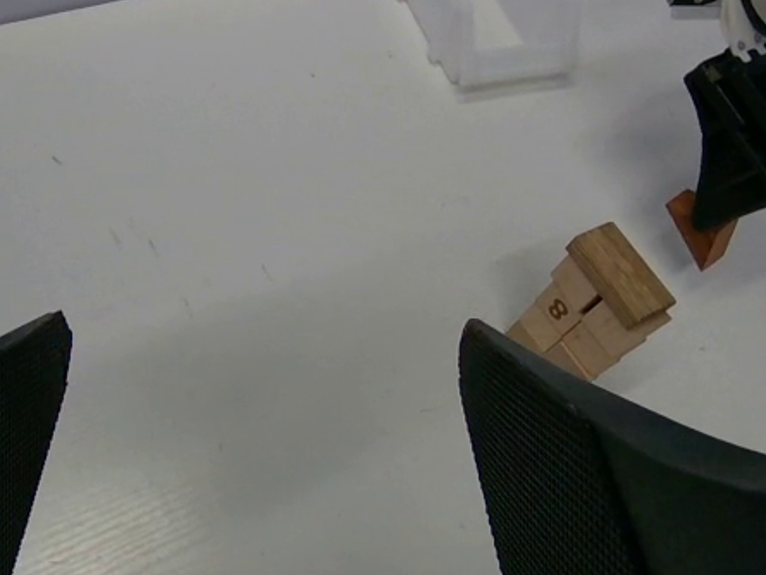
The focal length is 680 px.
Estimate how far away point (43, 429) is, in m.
0.14
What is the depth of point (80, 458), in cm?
43.0
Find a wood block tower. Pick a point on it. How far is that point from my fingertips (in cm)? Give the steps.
Where the fingertips would meet: pixel (259, 327), depth ≈ 14.9 cm
Wood block tower: pixel (605, 302), depth ≈ 39.2 cm
Ahead = object depth − fingertip depth = 39.2 − 14.9 = 24.3 cm
Right of the fingertips ≈ 19.2 cm
Down from the fingertips ≈ 1.5 cm
Total distance = √(ahead² + right² + down²) = √(24.3² + 19.2² + 1.5²) = 31.0 cm
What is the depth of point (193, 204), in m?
0.53
